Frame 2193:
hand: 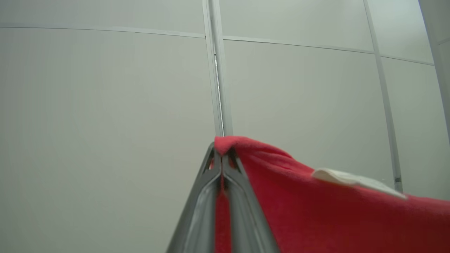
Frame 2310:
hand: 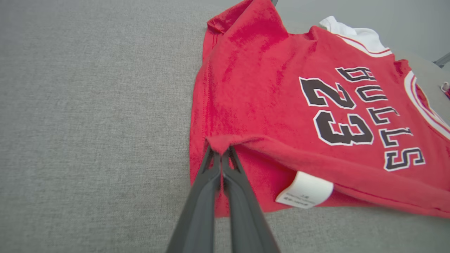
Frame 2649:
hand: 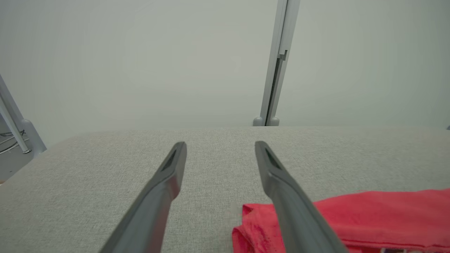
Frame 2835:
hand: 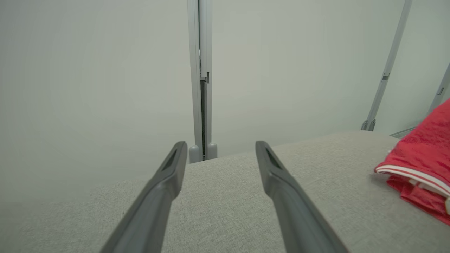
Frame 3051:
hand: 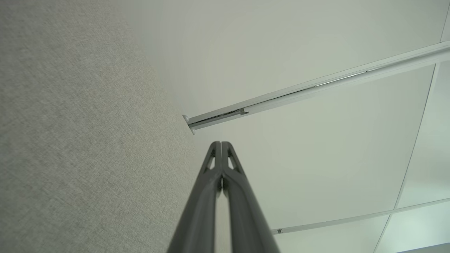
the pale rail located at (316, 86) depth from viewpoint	707 mm.
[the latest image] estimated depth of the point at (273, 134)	842 mm.
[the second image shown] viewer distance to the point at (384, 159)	198 mm.
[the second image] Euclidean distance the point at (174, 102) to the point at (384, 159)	250 mm.
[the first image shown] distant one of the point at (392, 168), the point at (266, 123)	The point at (392, 168).
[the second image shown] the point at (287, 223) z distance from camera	148 mm.
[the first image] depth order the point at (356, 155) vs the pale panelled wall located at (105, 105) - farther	The point at (356, 155).
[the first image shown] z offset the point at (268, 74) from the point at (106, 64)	217 mm.
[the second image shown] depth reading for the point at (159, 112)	164 mm.
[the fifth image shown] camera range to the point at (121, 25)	285 mm.
